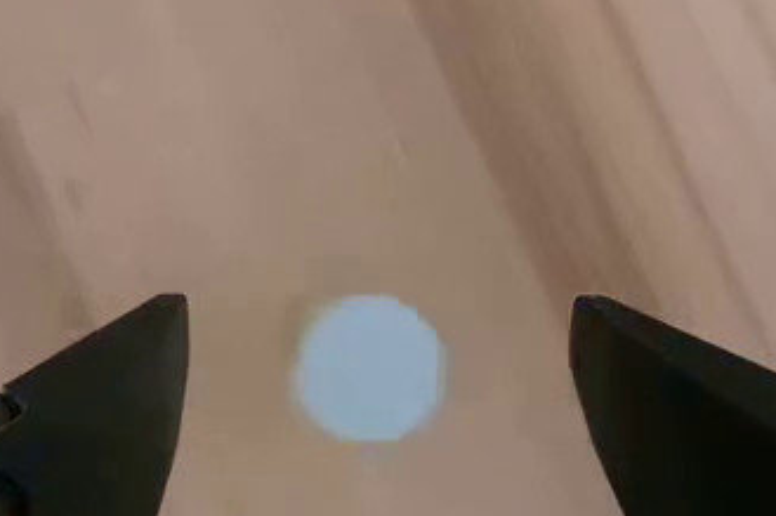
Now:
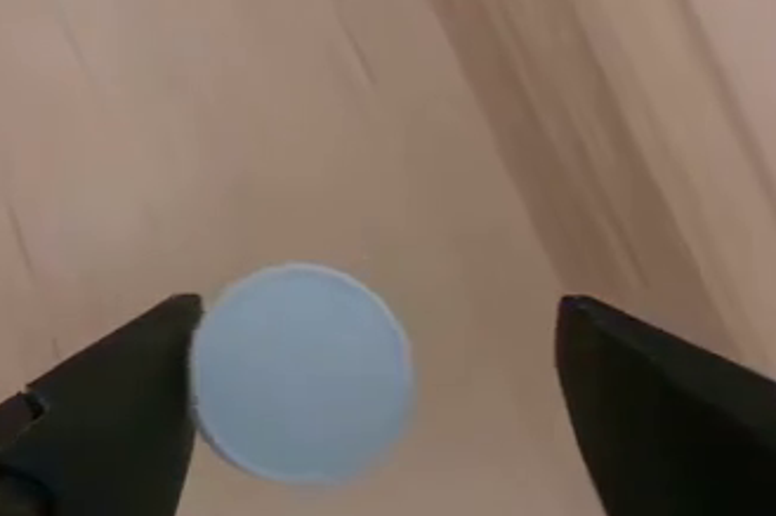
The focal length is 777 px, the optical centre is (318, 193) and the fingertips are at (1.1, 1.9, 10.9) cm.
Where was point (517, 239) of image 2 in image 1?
[519, 275]
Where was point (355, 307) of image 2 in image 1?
[406, 324]
